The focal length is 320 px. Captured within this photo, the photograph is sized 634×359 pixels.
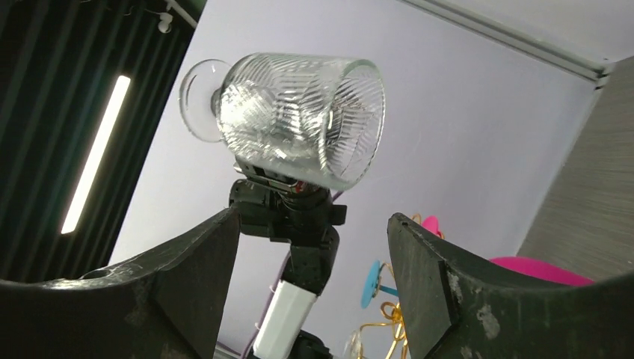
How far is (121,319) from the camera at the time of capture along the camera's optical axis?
0.061m

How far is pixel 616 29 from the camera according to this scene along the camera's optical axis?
61.5 cm

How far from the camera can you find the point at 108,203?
2413mm

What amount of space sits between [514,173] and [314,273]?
2.127ft

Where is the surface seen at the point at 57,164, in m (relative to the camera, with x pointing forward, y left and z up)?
(1.883, 1.541, 0.093)

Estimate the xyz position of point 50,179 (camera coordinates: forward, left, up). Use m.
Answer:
(1.879, 1.576, 0.009)

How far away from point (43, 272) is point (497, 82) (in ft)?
8.995

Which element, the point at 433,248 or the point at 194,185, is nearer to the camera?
the point at 433,248

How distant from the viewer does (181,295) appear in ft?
0.285

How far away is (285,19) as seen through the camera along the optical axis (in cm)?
79.9

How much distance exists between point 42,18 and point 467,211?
2.029 meters

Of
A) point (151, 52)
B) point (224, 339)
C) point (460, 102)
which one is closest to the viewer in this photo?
point (460, 102)

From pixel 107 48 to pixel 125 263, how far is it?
2.300 metres

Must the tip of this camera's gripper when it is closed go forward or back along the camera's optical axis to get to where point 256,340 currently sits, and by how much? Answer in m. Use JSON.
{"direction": "forward", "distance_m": 0.352}

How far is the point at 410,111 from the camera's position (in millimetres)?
804

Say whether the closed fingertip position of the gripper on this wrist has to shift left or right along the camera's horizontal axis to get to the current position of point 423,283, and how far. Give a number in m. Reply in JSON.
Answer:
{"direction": "right", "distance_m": 0.035}

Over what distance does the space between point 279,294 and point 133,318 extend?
39.6 cm

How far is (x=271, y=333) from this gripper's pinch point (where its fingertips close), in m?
0.393

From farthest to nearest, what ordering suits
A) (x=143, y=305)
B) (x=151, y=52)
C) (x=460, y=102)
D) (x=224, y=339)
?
(x=151, y=52)
(x=224, y=339)
(x=460, y=102)
(x=143, y=305)

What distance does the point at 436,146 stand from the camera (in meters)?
0.807

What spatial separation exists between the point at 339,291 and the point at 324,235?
50.7 centimetres

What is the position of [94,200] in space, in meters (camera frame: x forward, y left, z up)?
(2.272, 1.591, -0.138)

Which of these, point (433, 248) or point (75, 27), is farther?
point (75, 27)

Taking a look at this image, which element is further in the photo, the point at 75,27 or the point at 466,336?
the point at 75,27

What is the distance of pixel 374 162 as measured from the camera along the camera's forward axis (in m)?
0.820

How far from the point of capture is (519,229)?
809 mm

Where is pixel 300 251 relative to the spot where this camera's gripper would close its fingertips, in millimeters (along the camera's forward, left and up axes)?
(236, 19, -68)
